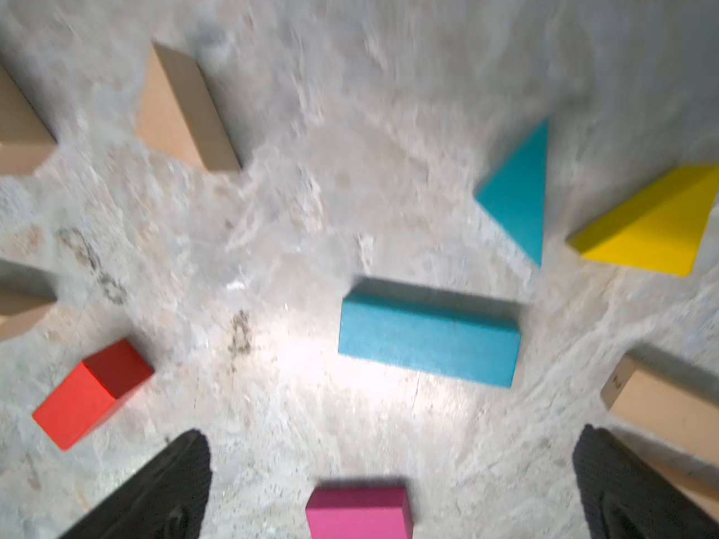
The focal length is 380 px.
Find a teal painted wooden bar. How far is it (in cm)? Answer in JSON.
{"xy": [410, 335], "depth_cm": 18.9}
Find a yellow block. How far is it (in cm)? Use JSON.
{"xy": [648, 235], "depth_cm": 15.1}
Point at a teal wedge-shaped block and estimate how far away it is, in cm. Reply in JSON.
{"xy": [510, 196], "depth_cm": 15.7}
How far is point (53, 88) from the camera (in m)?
0.211
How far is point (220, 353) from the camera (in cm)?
22.6
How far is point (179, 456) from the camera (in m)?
0.085
